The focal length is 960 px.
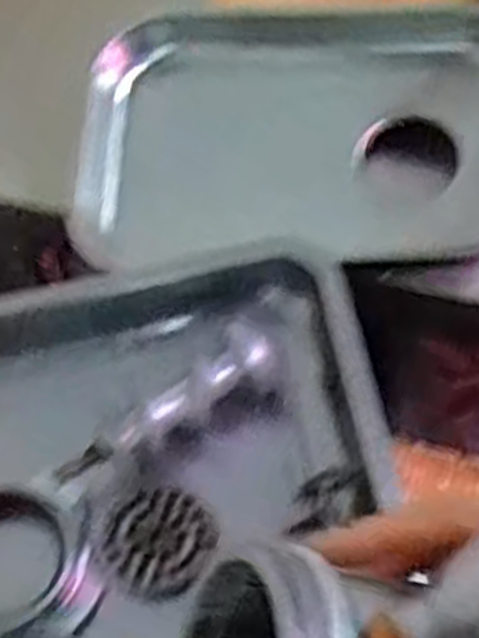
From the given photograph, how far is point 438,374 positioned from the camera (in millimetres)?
908

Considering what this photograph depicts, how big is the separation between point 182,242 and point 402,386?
0.27 metres

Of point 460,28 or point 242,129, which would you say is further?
point 242,129

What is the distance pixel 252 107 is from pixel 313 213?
0.09m

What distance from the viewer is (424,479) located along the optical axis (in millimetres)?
560

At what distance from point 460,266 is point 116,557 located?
0.940 feet

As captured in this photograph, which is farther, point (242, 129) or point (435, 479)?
point (242, 129)

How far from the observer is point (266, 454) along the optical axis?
0.59 m

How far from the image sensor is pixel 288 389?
60.7cm

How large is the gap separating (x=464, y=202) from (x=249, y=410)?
8.87 inches

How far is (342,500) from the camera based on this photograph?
567mm

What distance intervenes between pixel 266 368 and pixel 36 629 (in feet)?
0.67

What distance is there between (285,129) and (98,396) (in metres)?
0.24

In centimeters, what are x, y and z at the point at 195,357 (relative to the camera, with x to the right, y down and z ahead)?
(-2.9, 2.7, 66.6)

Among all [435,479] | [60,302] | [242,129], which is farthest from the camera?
[242,129]

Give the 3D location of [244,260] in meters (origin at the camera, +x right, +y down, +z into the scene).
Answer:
(0.004, -0.035, 0.619)

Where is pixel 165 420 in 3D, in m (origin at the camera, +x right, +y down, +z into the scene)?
(-0.044, 0.061, 0.581)

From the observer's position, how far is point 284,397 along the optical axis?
607 millimetres

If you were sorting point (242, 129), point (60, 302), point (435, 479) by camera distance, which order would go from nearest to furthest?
point (435, 479) → point (60, 302) → point (242, 129)

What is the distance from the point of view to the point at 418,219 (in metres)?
0.71

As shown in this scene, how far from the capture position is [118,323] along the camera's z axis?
2.136 ft

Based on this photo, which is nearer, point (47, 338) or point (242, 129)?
point (47, 338)

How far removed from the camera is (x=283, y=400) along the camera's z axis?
607mm
